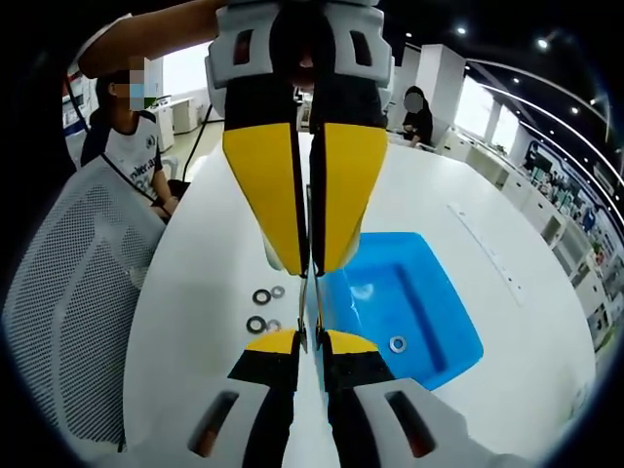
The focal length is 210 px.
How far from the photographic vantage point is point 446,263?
27.2cm

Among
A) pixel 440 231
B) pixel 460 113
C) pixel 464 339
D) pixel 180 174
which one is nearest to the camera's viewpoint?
pixel 464 339

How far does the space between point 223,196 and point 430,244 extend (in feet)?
1.180

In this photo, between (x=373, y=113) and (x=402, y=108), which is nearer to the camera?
(x=373, y=113)

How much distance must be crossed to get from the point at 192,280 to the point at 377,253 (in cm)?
21.9

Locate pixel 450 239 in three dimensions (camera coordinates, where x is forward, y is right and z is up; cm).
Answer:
(31.8, 25.1, -0.4)

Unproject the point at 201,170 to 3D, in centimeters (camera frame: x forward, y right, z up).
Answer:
(40.2, -25.8, 15.3)

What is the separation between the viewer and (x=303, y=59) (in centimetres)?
7.1

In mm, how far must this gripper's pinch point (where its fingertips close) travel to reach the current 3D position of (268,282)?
108

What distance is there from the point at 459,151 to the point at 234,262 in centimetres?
332.0

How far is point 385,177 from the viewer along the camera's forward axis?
1.513 feet

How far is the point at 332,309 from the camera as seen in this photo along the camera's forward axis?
0.634ft

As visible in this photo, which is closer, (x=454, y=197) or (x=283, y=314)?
(x=283, y=314)

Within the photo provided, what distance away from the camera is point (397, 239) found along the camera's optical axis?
0.734ft

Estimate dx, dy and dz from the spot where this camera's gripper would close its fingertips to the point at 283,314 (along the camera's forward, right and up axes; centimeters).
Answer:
(6.7, -3.5, -1.5)

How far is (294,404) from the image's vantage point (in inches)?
5.04

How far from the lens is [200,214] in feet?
0.943

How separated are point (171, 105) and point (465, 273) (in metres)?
4.057

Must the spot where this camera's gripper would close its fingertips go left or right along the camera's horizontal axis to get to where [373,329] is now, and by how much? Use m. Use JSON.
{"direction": "right", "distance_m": 0.056}

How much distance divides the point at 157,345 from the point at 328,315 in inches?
7.13

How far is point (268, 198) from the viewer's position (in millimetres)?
55

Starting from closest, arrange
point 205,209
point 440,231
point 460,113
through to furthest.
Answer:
1. point 205,209
2. point 440,231
3. point 460,113

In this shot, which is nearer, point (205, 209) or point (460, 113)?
point (205, 209)

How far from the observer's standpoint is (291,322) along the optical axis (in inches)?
7.38

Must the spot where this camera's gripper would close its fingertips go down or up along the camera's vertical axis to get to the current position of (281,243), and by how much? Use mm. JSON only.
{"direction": "up", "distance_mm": 60}

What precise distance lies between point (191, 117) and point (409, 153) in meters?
4.111

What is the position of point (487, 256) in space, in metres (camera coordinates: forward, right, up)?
(0.298, 0.343, -0.039)
